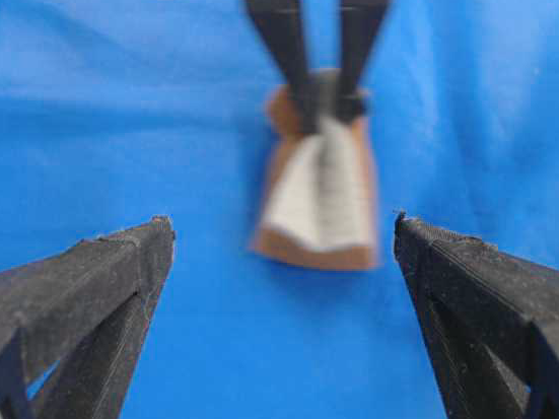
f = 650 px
Input: Can you tell how far the surface at (393, 352) is from the camera? (Unit: mm)
Output: ~287 millimetres
Input: i need the depth for the surface at (420, 290)
(Unit: mm)
Output: ~146 millimetres
Input: What's nearer the camera in this picture, the surface at (543, 350) or the surface at (440, 310)?
Output: the surface at (543, 350)
Input: How far would I have to move to get from the surface at (393, 352) to the surface at (345, 292) in a straight line? (Unit: mm)
Output: ~35 millimetres
Input: In the actual world, the surface at (440, 310) is how far from the surface at (182, 9)? (Unit: mm)
Output: ~313 millimetres
Input: dist the surface at (127, 120) to the surface at (420, 290)? (Unit: mm)
Output: ~256 millimetres
Input: Which one is closer up, the surface at (345, 292) or the surface at (127, 120)?
Output: the surface at (345, 292)
